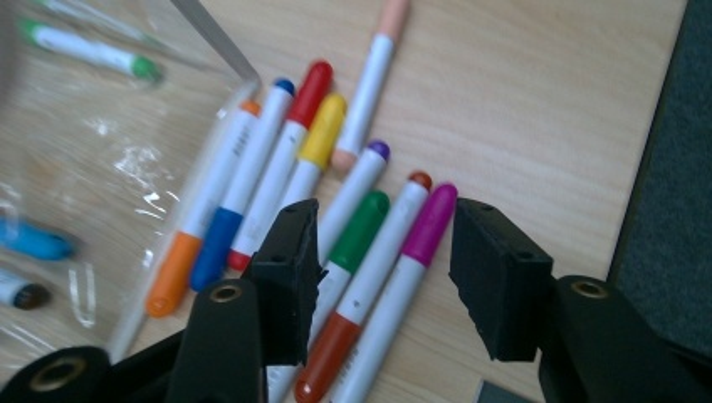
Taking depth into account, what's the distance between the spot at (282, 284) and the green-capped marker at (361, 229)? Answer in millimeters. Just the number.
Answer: 127
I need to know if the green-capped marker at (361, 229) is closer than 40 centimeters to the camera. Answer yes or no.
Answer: Yes
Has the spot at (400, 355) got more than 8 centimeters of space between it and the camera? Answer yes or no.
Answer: Yes
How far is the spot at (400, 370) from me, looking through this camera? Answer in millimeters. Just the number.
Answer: 190
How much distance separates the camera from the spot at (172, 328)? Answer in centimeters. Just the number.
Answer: 20.4
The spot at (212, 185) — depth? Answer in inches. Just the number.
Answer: 8.3
